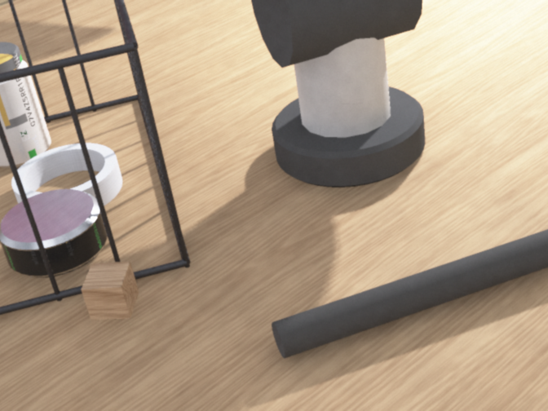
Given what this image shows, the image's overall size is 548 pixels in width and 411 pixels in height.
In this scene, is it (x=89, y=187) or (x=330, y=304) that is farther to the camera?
(x=89, y=187)

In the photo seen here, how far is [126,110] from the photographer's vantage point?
0.943m

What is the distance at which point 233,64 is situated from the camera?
100.2 cm

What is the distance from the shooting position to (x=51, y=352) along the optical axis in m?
0.626

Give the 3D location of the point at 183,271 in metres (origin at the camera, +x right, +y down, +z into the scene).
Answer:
(-0.070, 0.051, 0.685)

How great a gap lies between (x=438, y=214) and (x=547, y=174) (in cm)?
10.1

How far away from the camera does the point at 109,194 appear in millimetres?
787

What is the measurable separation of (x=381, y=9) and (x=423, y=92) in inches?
7.92

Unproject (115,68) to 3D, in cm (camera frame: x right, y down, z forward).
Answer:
(-18.7, -16.1, 104.3)

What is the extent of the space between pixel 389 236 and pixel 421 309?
10.0 centimetres

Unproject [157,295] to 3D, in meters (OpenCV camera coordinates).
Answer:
(-0.087, 0.068, 0.664)

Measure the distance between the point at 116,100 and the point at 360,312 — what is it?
0.469 m

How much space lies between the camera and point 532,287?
0.613 m

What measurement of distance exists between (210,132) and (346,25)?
22.8cm

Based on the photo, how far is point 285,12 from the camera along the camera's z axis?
67.5cm

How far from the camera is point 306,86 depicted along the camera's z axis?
74.4cm

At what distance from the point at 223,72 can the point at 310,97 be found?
0.261 meters

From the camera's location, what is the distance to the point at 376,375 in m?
0.564

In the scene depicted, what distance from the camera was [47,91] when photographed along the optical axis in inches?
39.98
